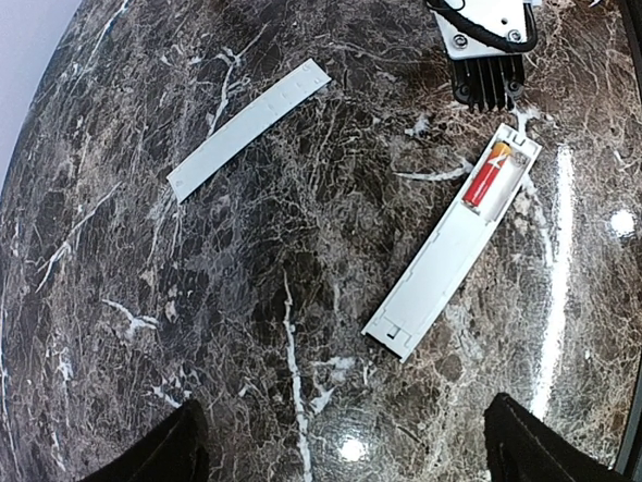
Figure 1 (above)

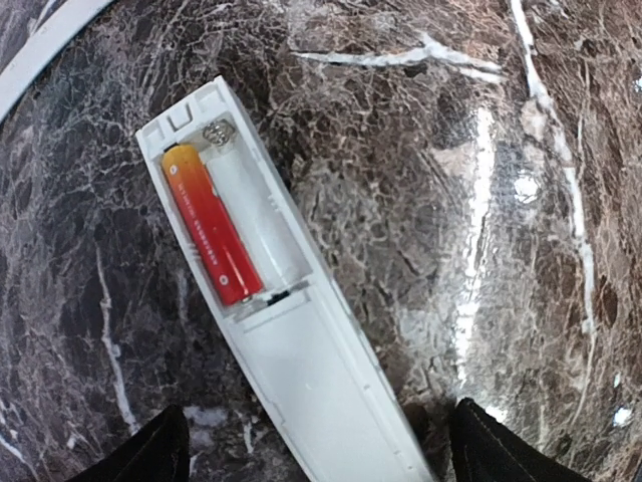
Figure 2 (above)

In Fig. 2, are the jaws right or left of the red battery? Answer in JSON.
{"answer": "right"}
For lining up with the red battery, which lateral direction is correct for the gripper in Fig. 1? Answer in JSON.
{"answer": "right"}
